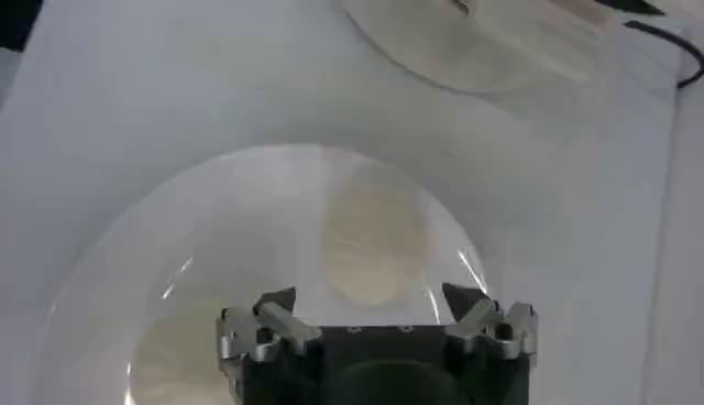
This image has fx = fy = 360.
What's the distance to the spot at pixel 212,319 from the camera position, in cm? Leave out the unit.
24.0
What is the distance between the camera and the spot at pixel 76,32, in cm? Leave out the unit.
23.3
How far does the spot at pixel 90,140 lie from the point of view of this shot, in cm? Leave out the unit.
23.0
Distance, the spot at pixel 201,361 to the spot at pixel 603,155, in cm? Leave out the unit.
41.5
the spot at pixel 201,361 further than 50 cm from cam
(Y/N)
N
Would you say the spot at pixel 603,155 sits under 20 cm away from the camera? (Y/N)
N
